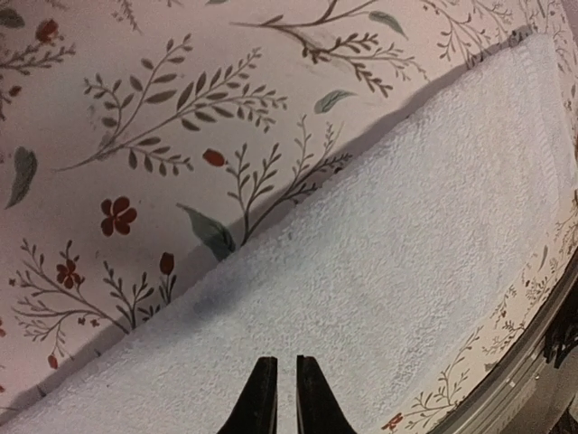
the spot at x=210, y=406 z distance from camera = 13.5cm.
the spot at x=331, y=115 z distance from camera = 14.0cm.
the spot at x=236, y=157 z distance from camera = 12.8cm.
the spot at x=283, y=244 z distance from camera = 13.0cm.
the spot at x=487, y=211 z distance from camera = 18.4cm.
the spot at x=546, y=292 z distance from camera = 24.9cm.
